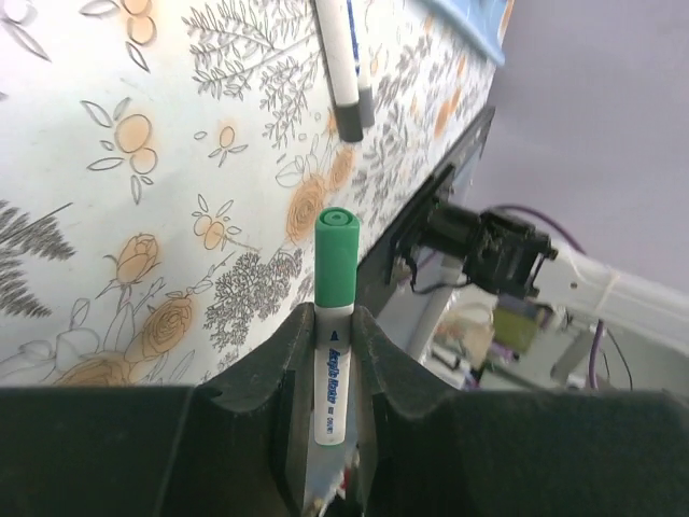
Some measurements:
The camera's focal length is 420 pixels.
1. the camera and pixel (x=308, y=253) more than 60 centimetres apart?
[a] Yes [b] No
[b]
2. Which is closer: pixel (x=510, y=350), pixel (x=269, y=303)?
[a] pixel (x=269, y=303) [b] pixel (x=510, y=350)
[a]
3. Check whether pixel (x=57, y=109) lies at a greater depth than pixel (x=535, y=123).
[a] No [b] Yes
[a]
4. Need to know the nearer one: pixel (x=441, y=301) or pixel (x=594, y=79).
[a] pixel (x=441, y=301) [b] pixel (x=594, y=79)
[b]
